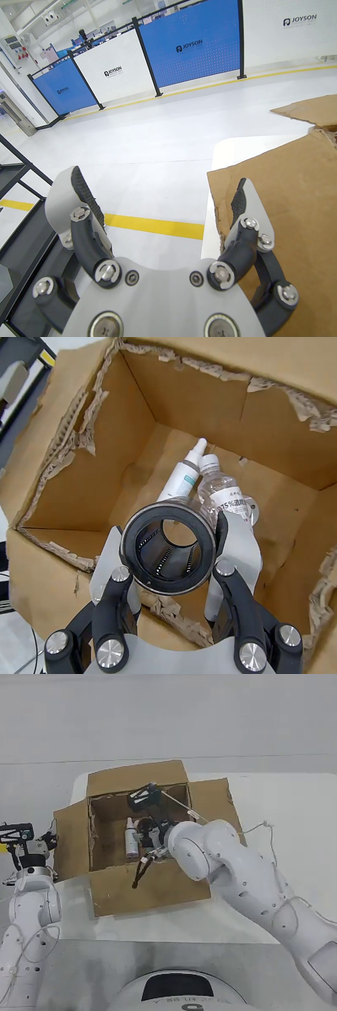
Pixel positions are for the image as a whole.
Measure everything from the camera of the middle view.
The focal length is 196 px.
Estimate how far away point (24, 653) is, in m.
1.15
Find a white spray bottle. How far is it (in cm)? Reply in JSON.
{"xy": [184, 476], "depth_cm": 28.6}
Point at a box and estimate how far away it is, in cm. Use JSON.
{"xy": [200, 395], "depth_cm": 21.4}
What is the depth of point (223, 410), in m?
0.22
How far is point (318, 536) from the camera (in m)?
0.22
